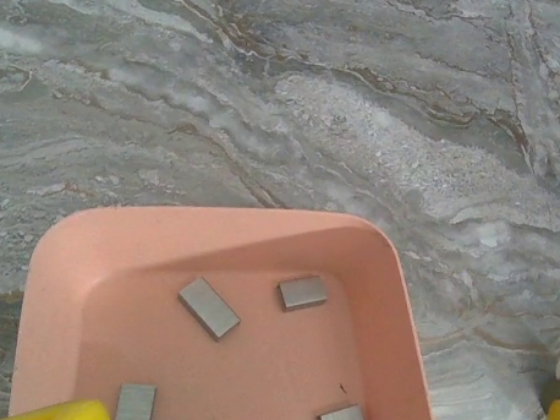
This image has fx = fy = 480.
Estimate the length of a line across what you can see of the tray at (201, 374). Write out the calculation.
Real size: about 13.1 cm
Endpoints: (15, 374), (423, 374)
Size in the image = 423 - 15 = 408 px
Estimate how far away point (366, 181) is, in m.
0.261
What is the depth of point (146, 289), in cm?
20.1
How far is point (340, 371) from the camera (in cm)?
21.0
